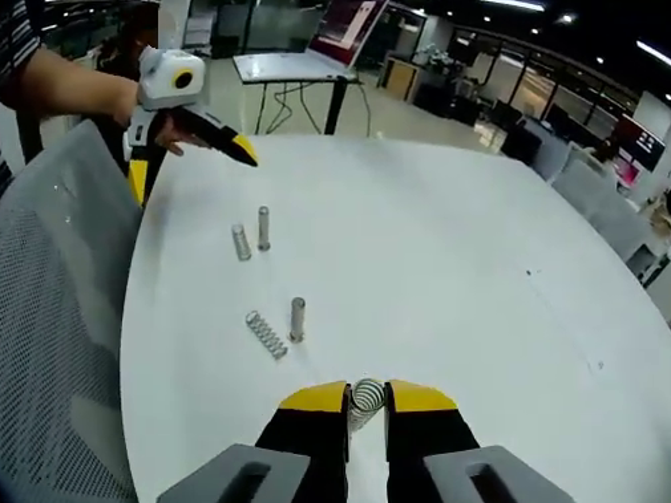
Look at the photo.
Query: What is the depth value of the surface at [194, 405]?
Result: Roughly 19.3 cm.
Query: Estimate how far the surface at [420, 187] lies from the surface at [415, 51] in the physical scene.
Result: Roughly 563.5 cm.
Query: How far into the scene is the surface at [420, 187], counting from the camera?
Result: Roughly 53.2 cm.
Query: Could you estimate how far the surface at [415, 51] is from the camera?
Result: Roughly 438.9 cm.
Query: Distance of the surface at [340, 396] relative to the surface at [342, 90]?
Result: Roughly 89.5 cm.
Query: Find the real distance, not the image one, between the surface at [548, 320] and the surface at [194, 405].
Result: Roughly 46.6 cm.
